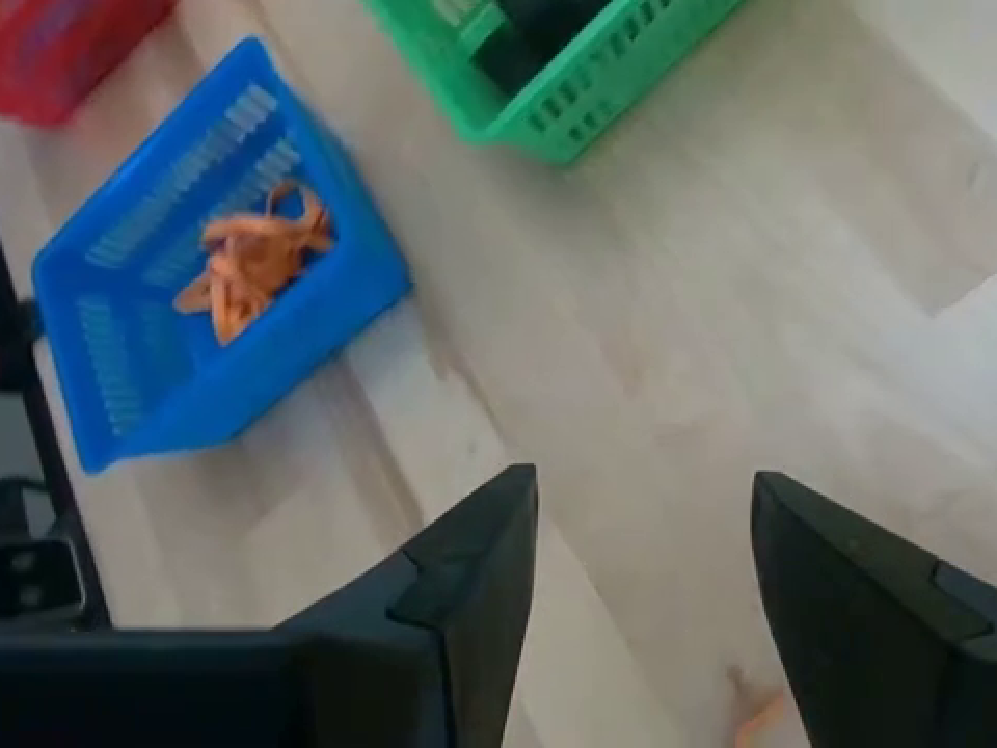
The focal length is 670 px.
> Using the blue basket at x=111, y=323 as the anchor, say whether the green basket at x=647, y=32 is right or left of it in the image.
right
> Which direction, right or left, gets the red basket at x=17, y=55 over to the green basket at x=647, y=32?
right
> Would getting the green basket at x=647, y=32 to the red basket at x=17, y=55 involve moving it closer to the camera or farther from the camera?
farther
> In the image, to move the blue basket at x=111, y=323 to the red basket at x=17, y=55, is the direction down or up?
up
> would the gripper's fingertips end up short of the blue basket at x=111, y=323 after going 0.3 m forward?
no
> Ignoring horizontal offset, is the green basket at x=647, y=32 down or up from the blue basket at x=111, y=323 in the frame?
up
